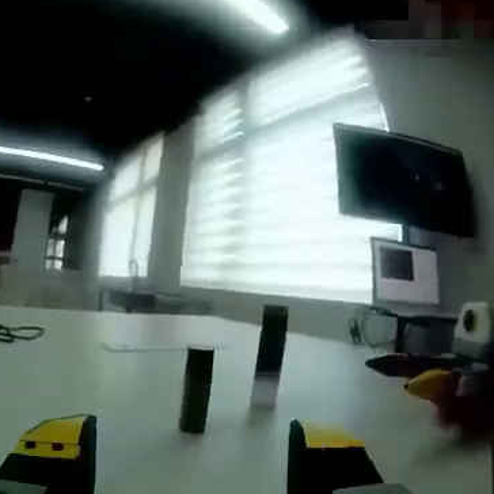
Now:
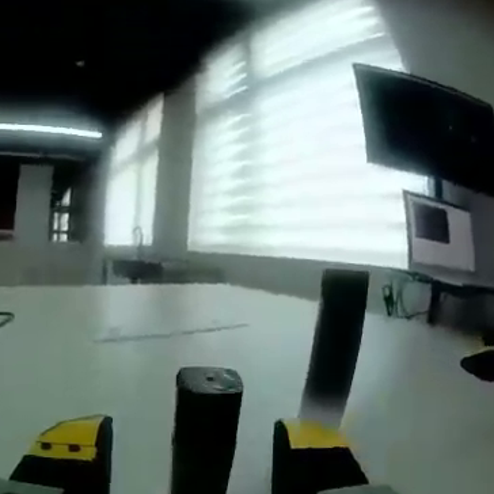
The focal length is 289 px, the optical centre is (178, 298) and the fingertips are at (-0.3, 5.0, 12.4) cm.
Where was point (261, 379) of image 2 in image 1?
[234, 395]
